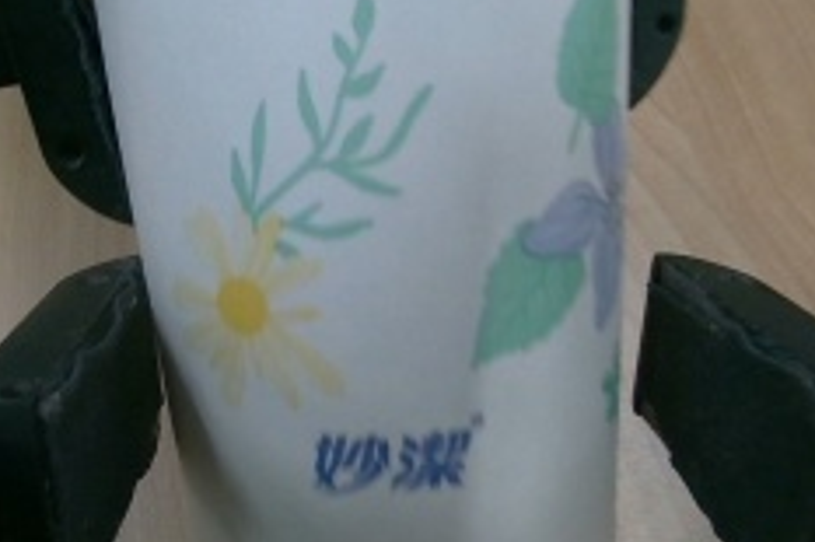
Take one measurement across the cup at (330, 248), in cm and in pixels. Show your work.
Physical size ≈ 4.9 cm
Opposite edges: (141, 248), (620, 248)
Size in the image = 620 - 141 = 479 px
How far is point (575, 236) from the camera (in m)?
0.072
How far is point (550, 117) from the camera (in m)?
0.068
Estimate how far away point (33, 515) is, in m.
0.067
